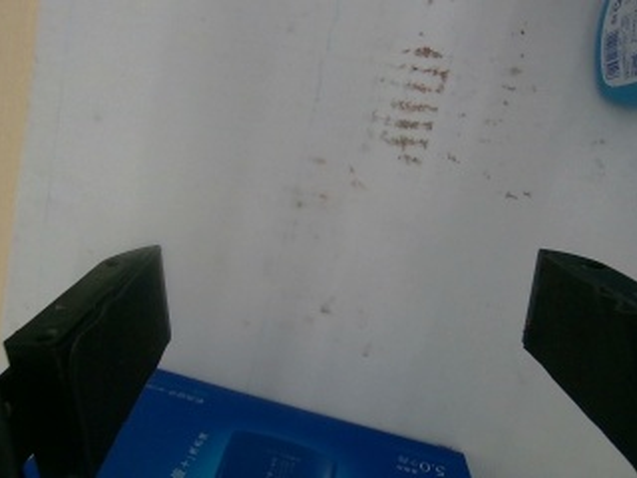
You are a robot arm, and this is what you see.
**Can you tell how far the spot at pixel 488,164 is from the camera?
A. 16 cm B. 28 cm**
B

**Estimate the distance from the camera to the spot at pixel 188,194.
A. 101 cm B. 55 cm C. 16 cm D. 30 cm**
D

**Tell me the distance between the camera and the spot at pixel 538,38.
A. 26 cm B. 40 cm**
A

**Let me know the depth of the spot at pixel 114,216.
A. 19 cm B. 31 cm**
B

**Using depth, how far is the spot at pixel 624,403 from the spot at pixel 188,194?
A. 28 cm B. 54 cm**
A

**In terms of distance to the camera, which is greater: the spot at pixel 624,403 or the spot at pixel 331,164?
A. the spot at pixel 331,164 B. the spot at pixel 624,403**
A

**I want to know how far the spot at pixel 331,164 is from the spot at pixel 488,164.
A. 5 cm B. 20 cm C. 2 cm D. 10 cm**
D

